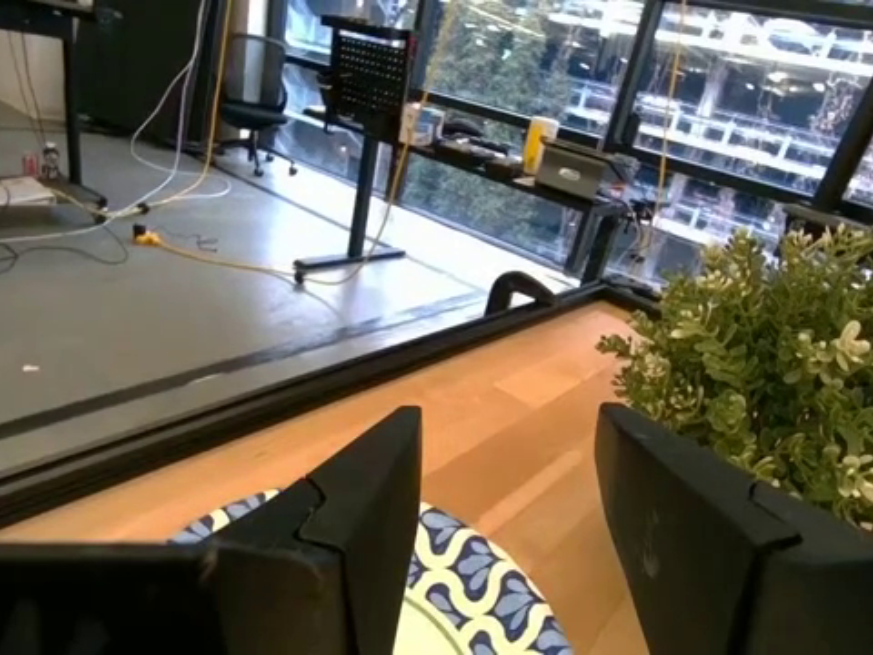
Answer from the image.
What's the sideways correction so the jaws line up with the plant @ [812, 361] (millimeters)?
Right 130 millimeters.

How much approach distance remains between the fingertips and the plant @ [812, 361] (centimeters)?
11.8 centimeters.

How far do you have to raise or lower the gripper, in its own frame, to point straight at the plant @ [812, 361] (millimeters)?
Down 34 millimeters.

